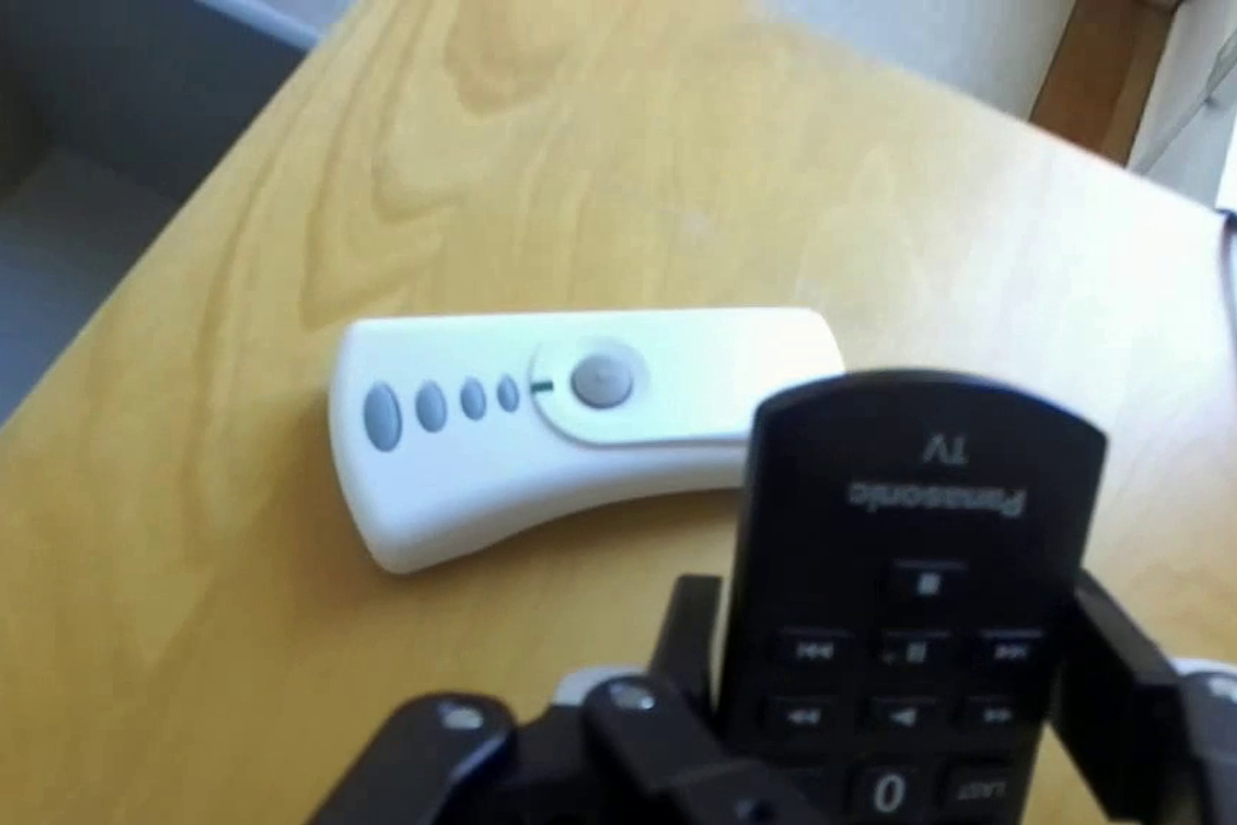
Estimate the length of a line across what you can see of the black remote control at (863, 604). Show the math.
Real size ≈ 4.7 cm
Opposite edges: (734, 576), (1057, 648)
Size in the image = √((1057 − 734)² + (648 − 576)²) = 331 px
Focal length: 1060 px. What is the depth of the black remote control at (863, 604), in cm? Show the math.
Depth = focal length × real size ÷ size in the image = 1060 × 4.7 ÷ 331 = 15.1 cm
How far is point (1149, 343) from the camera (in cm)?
33.4
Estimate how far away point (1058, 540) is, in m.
0.145
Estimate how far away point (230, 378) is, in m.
0.277
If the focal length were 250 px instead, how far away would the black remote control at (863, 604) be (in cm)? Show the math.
Depth = focal length × real size ÷ size in the image = 250 × 4.7 ÷ 331 = 3.5 cm
